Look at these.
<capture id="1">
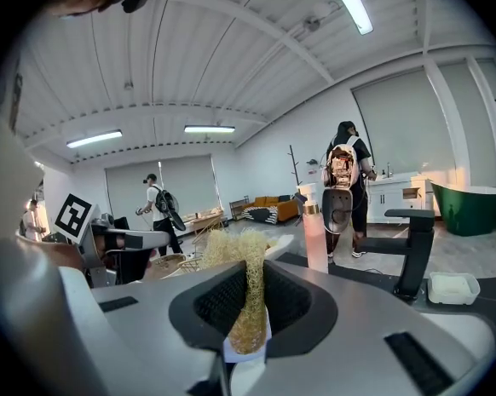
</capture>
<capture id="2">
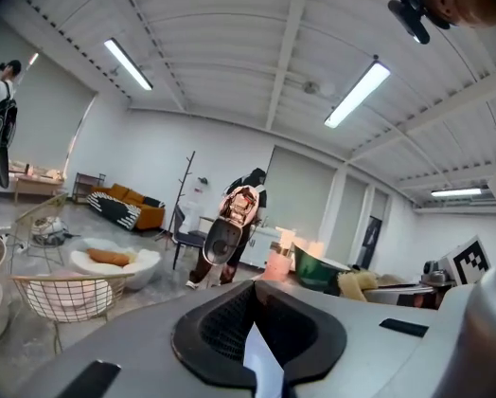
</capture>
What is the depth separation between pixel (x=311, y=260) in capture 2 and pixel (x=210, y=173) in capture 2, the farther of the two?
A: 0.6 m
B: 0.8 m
B
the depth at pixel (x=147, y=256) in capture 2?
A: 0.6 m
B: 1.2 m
B
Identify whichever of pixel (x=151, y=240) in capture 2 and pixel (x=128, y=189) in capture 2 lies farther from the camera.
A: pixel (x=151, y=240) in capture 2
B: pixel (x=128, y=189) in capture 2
B
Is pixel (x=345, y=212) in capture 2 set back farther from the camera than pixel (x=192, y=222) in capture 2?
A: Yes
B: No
A
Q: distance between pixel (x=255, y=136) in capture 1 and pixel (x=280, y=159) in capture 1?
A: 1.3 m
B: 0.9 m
A
